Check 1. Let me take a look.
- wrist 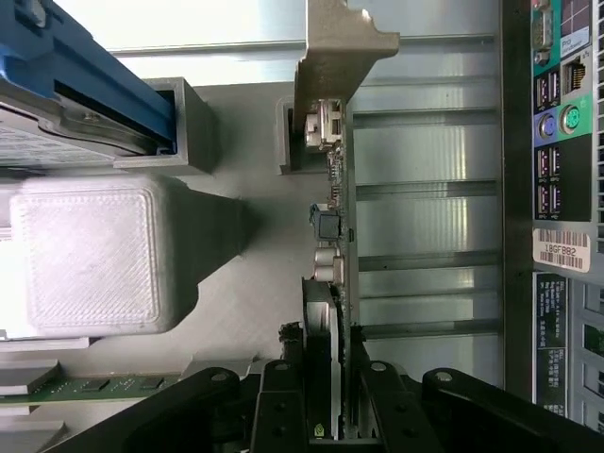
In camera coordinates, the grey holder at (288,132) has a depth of 164 mm.
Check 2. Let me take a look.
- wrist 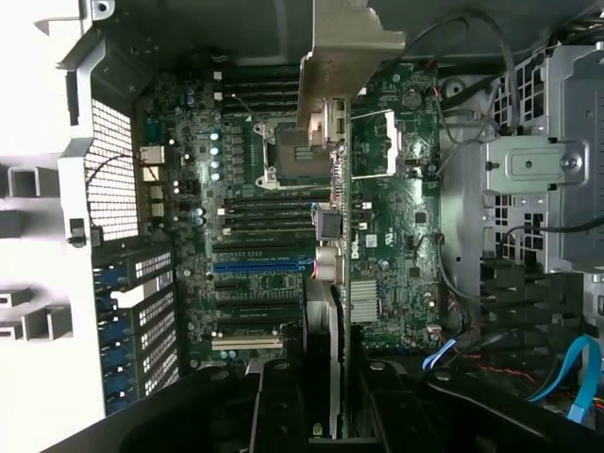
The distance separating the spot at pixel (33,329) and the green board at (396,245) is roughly 389 mm.
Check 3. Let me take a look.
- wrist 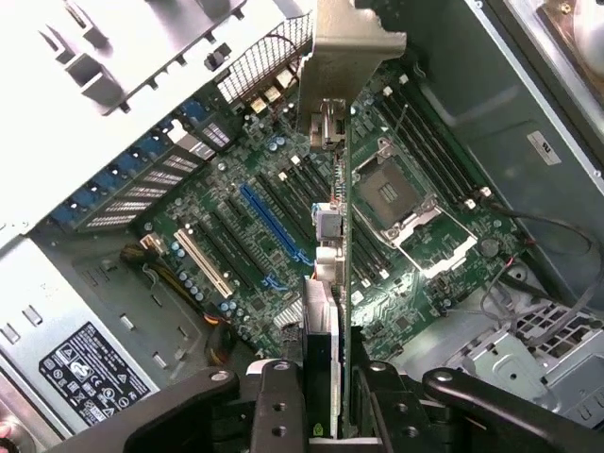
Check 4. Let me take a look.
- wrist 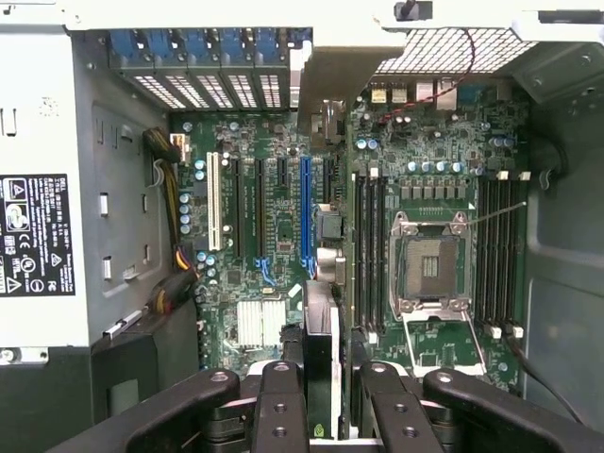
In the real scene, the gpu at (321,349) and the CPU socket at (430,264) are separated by 254 mm, point to point.
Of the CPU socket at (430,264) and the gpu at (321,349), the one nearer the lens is the gpu.
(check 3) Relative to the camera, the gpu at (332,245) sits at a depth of 144 mm.
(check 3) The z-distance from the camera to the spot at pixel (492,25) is 240 mm.
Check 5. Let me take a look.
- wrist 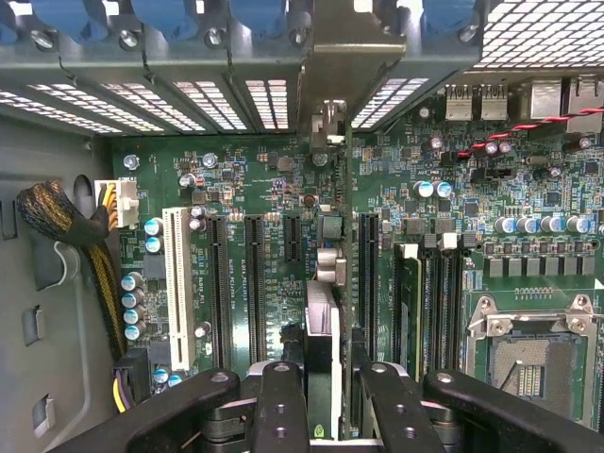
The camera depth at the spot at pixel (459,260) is 201 mm.
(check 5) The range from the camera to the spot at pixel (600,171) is 203 mm.
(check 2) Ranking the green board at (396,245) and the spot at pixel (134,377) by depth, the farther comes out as the green board at (396,245).
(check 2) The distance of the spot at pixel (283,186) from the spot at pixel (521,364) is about 280 mm.
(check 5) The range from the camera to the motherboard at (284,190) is 200 mm.
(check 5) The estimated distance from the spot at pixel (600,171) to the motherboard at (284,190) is 175 mm.
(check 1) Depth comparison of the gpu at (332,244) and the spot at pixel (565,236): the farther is the spot at pixel (565,236).
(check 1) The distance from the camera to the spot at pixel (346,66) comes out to 85 mm.
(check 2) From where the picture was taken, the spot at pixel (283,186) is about 390 mm away.
